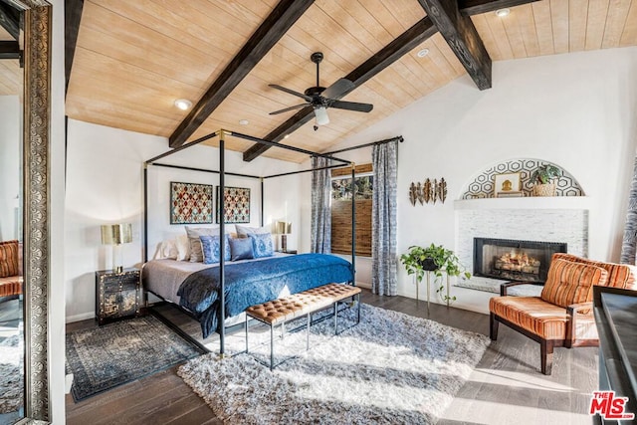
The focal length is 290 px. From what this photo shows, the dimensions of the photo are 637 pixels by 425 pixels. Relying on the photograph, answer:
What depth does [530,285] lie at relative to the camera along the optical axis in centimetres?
357

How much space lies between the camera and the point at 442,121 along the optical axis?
4.42 m

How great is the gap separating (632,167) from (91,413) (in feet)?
17.5

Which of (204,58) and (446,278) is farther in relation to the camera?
(446,278)

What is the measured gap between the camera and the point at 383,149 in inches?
195

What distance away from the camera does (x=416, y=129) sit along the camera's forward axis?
15.4 ft

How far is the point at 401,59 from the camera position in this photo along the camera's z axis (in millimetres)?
3705

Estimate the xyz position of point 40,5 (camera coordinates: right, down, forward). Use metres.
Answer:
(-1.20, -0.89, 1.26)

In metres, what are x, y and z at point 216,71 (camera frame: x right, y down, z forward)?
(-1.12, -1.55, 3.21)

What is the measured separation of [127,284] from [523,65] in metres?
5.80

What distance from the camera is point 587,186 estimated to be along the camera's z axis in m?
3.35

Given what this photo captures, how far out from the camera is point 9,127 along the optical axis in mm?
1204

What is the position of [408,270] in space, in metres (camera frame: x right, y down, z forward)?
(1.37, 0.88, 4.44)

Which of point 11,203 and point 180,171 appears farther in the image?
point 180,171

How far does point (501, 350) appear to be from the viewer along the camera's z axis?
2881 mm

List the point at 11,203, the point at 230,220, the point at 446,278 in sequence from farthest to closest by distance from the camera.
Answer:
the point at 230,220 → the point at 446,278 → the point at 11,203

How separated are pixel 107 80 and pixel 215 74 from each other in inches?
42.8

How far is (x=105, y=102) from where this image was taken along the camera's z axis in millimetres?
3412

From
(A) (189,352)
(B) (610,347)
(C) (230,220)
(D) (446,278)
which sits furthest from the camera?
(C) (230,220)

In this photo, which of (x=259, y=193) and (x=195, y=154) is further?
(x=259, y=193)

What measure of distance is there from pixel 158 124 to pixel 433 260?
430cm

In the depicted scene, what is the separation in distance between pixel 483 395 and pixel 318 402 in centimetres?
123

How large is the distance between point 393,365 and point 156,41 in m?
3.63
